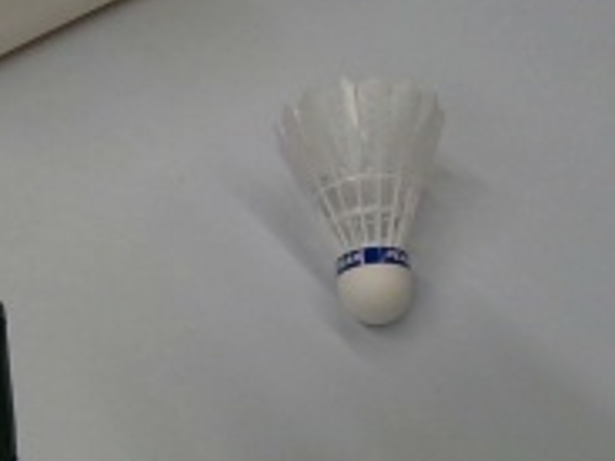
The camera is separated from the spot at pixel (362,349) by 9.8 in.
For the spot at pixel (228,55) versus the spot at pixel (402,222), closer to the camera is the spot at pixel (402,222).
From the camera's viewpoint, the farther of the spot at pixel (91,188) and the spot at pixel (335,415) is the spot at pixel (91,188).
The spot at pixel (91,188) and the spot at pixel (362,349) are 5.3 in apart.
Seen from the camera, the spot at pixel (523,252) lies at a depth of 10.9 in.
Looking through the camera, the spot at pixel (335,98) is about 10.0 in away.
